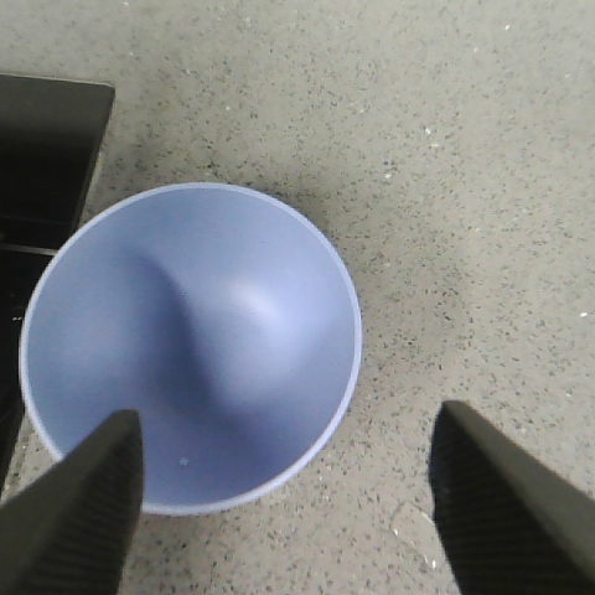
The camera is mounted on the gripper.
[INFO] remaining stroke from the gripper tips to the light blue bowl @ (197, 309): 8.3 in.
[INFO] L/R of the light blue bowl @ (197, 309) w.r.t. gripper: Left.
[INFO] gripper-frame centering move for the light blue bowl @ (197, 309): Left: 2.0 in and down: 2.3 in.
